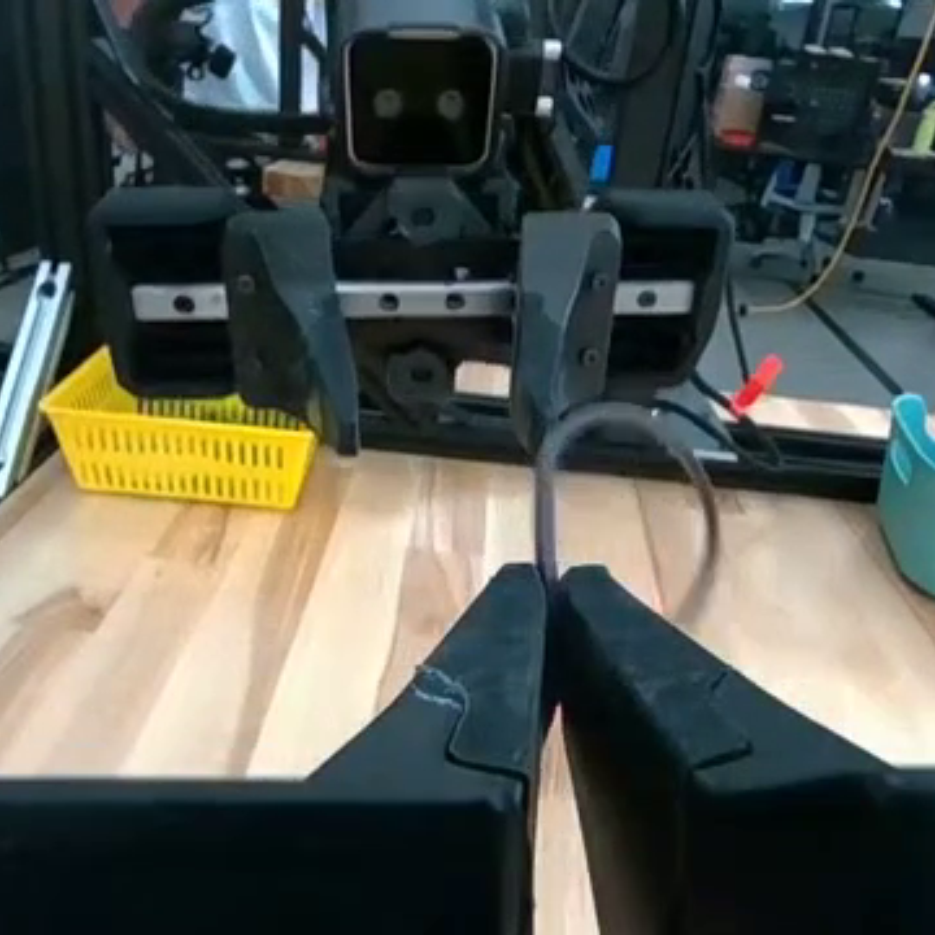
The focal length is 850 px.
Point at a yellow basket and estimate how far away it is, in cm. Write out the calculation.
Location: (201, 450)
Opposite edges: (46, 402), (297, 492)
Span in the image = sqrt((297 - 46)^2 + (492 - 402)^2) = 267 px
True span: about 14.9 cm
Distance = focal length * true span / span in the image = 850 * 14.9 / 267 = 47.4 cm
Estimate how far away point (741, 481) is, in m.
0.583
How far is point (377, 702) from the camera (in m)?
0.367
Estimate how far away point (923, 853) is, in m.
0.036
